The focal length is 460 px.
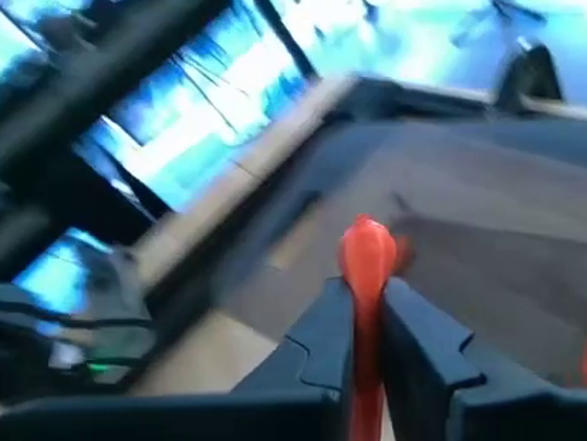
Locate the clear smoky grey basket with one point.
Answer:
(508, 248)

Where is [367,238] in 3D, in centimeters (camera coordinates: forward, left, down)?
(10.2, -1.7, 0.4)

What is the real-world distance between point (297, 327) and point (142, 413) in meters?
0.05

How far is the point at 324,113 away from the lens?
1.547 ft

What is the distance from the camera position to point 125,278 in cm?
44.9

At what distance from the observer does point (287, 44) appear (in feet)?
7.72

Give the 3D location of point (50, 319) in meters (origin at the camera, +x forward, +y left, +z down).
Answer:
(0.362, 0.182, 0.074)

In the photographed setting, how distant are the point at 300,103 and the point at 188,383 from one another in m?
0.34

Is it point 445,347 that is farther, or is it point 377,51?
point 377,51

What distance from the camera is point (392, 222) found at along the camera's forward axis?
329mm

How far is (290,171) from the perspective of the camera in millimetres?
436

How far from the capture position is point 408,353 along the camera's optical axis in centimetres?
7.6

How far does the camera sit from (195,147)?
8.873ft

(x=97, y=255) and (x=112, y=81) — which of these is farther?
(x=112, y=81)

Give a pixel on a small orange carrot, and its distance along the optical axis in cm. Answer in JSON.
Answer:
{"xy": [365, 253], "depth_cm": 10.1}

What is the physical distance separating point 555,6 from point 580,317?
7.204 ft

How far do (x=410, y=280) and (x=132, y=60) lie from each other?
1.595 ft

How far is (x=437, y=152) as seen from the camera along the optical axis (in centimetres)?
34.4

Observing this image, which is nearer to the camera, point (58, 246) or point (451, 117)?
point (451, 117)
